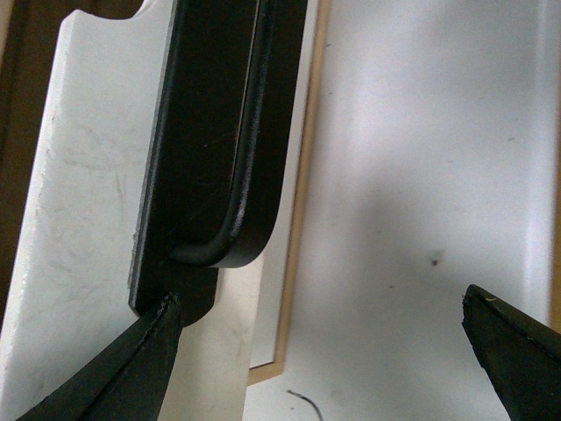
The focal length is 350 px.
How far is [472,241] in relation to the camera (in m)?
0.202

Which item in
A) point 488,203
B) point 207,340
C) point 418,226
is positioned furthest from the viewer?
point 418,226

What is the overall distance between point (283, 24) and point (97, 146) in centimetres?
5.5

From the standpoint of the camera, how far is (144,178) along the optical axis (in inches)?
3.79

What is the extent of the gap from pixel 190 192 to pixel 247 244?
0.026 m

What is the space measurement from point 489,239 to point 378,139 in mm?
100

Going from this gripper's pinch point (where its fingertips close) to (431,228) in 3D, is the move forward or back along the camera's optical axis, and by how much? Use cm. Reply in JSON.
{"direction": "forward", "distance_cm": 11.6}

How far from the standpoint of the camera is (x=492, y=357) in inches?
3.47

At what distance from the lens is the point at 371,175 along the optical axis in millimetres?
250

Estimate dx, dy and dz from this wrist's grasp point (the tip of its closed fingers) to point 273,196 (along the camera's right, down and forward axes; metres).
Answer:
(-0.010, -0.026, -0.016)

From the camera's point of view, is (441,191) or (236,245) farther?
(441,191)

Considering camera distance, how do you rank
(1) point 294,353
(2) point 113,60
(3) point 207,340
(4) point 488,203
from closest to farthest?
1. (2) point 113,60
2. (3) point 207,340
3. (4) point 488,203
4. (1) point 294,353

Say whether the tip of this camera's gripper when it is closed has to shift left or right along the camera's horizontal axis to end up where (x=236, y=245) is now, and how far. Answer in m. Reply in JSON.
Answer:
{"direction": "left", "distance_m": 0.019}

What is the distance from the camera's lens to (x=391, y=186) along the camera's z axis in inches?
9.41

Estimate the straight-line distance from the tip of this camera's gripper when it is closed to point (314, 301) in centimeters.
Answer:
16.9

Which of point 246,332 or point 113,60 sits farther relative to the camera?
point 246,332

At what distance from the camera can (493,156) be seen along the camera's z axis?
20.1 centimetres

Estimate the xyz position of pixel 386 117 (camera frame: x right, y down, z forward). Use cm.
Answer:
(7.6, -7.0, 24.9)

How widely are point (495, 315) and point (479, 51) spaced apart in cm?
19.4

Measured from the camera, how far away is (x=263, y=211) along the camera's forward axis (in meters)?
0.084

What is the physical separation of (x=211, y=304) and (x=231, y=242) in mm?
40

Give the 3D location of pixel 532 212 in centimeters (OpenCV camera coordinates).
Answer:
(13.5, -0.2, 18.6)

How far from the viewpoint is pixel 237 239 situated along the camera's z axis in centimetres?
8.0

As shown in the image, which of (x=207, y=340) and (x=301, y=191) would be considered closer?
(x=207, y=340)

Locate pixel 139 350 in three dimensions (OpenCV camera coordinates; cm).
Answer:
(-3.1, 3.0, 7.6)

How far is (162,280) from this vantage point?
0.313ft

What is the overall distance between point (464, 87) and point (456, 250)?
0.102m
